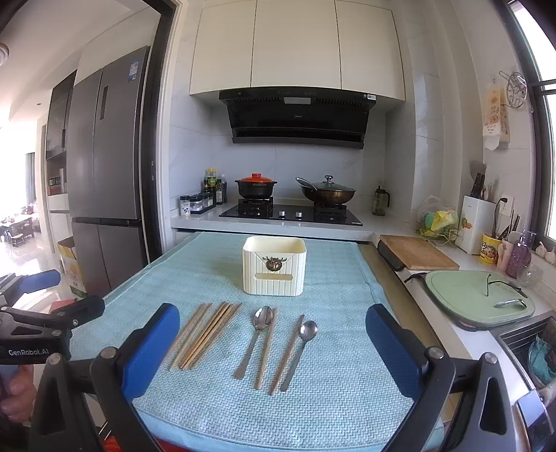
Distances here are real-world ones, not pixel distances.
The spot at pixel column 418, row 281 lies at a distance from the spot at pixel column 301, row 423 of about 18.4 in.
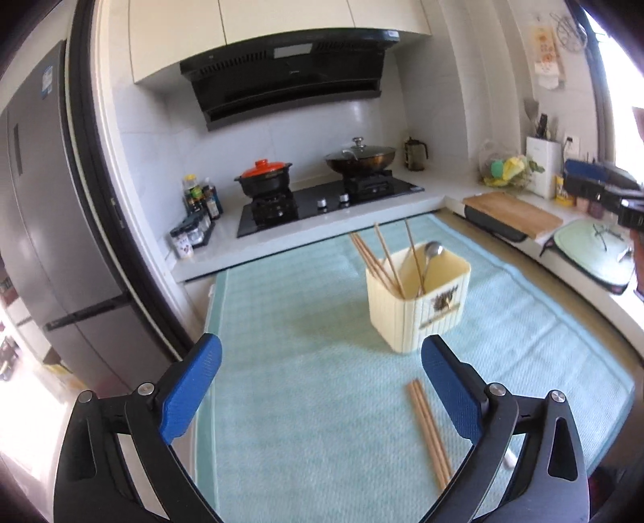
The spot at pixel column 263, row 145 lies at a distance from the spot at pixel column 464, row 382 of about 50.4 in.
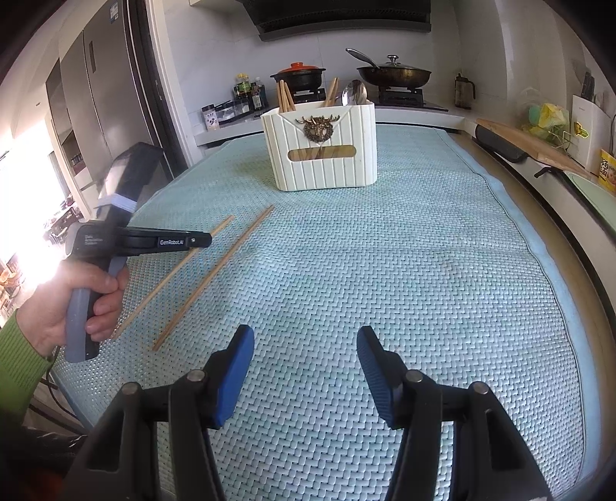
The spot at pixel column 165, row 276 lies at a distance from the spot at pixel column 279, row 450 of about 9.2 in.
